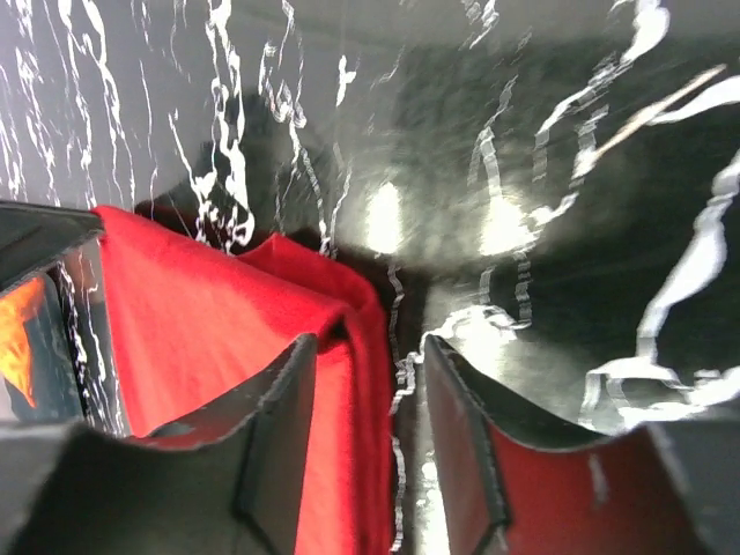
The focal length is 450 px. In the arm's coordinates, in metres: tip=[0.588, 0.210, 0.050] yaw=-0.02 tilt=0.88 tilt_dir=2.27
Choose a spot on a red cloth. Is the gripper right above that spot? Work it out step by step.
Red cloth: pixel (201, 317)
Going straight down, the gripper lands at: (426, 314)
Gap right in the picture ≈ -0.123 m
Gap up in the picture ≈ -0.019 m
Picture right, in the arm's axes = (cos(yaw), sin(yaw)) = (cos(-0.02), sin(-0.02)) = (1.000, -0.020)
Picture up, in the arm's axes = (-sin(yaw), cos(yaw)) = (0.020, 1.000)
Move = gap right × picture right + gap up × picture up = -0.123 × (1.000, -0.020) + (-0.019) × (0.020, 1.000) = (-0.123, -0.017) m
New position = tip + move = (0.588, 0.210) + (-0.123, -0.017) = (0.465, 0.193) m
Distance to move = √((-0.123)² + (-0.017)²) = 0.124 m
Lined up (within 0.02 m)? 0.124 ≥ 0.02, so no
